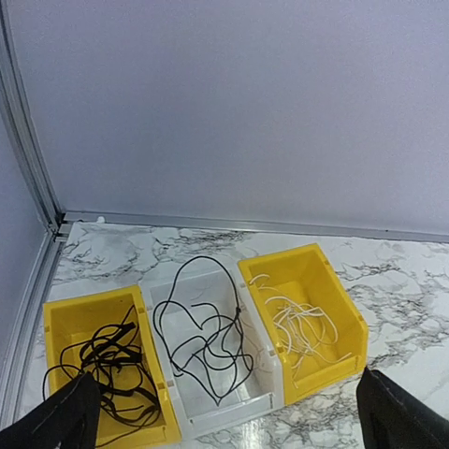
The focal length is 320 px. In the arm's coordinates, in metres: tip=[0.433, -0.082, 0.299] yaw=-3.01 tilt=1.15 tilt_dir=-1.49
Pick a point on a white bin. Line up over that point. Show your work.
White bin: at (214, 416)
Spot straight below the gripper: (200, 440)
Gap right in the picture ≈ 0.013 m
Gap up in the picture ≈ 0.024 m
Picture right, in the arm's axes = (cos(yaw), sin(yaw)) = (cos(-3.01), sin(-3.01)) = (-0.991, -0.131)
Picture up, in the arm's axes = (-sin(yaw), cos(yaw)) = (0.131, -0.991)
Move = gap right × picture right + gap up × picture up = 0.013 × (-0.991, -0.131) + 0.024 × (0.131, -0.991) = (-0.010, -0.025) m
Target = tip + move = (0.433, -0.082) + (-0.010, -0.025) = (0.423, -0.107) m
Distance to move = √((-0.010)² + (-0.025)²) = 0.027 m
Lined up to begin with (within 0.02 m)? 0.027 ≥ 0.02, so no
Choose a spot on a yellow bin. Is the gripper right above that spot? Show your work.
Yellow bin: at (299, 275)
Spot straight below the gripper: (200, 440)
Gap right in the picture ≈ 0.139 m
Gap up in the picture ≈ 0.230 m
Picture right, in the arm's axes = (cos(yaw), sin(yaw)) = (cos(-3.01), sin(-3.01)) = (-0.991, -0.131)
Picture up, in the arm's axes = (-sin(yaw), cos(yaw)) = (0.131, -0.991)
Move = gap right × picture right + gap up × picture up = 0.139 × (-0.991, -0.131) + 0.230 × (0.131, -0.991) = (-0.108, -0.246) m
Target = tip + move = (0.433, -0.082) + (-0.108, -0.246) = (0.325, -0.328) m
Distance to move = √((-0.108)² + (-0.246)²) = 0.269 m
Lined up (within 0.02 m)? 0.269 ≥ 0.02, so no
